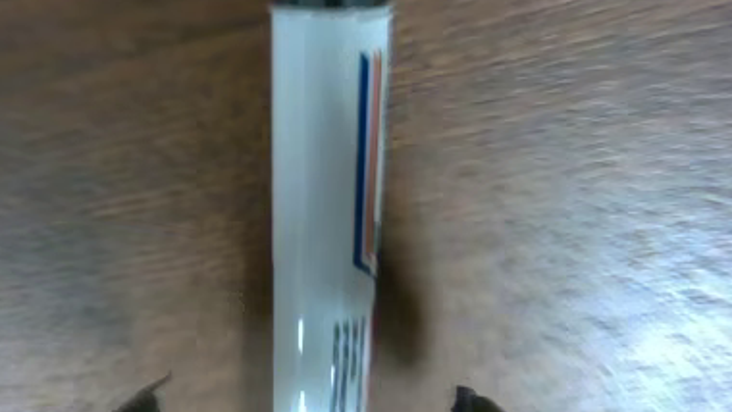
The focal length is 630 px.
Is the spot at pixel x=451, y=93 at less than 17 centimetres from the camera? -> yes
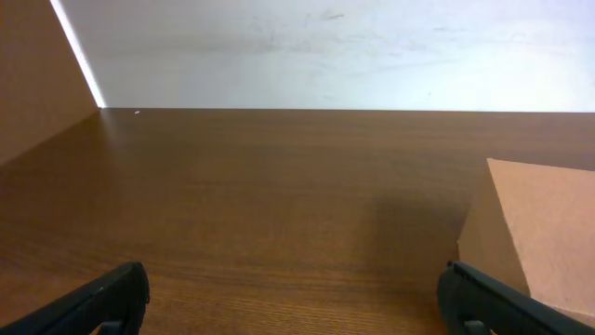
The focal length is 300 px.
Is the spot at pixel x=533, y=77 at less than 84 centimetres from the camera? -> yes
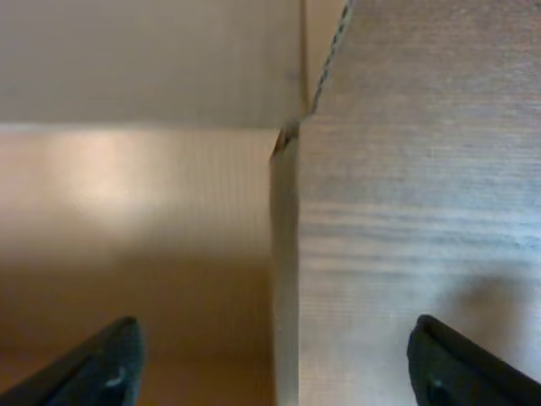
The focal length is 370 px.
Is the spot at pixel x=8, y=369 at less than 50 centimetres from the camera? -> yes
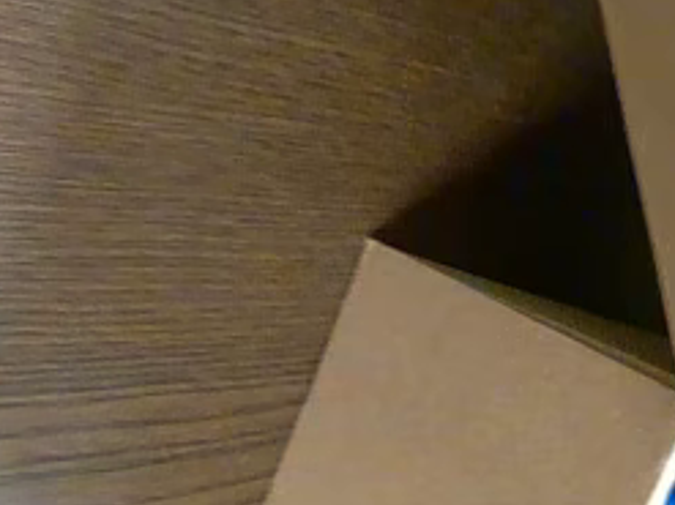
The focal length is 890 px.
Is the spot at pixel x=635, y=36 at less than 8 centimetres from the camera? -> no
